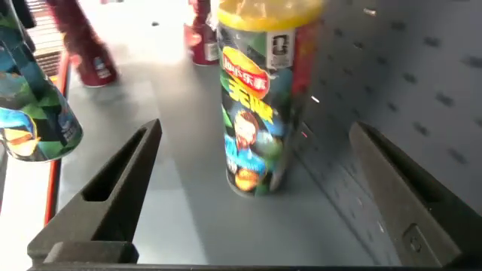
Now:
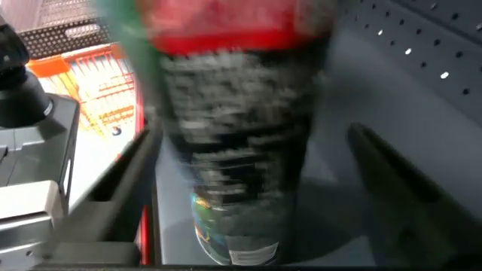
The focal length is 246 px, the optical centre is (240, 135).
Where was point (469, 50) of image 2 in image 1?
hidden
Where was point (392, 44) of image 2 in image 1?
hidden
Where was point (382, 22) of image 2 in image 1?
hidden
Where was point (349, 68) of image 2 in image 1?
hidden
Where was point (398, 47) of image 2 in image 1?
hidden
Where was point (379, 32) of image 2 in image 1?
hidden
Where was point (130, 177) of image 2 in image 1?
on the gripper
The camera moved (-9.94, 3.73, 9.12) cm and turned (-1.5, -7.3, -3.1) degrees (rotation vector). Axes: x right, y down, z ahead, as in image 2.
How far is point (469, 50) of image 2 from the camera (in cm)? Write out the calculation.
Match in image 1: hidden, so can't triangulate
Depth by eye: about 22.3 cm
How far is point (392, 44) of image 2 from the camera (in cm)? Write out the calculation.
Match in image 1: hidden, so can't triangulate
Depth by eye: about 30.7 cm
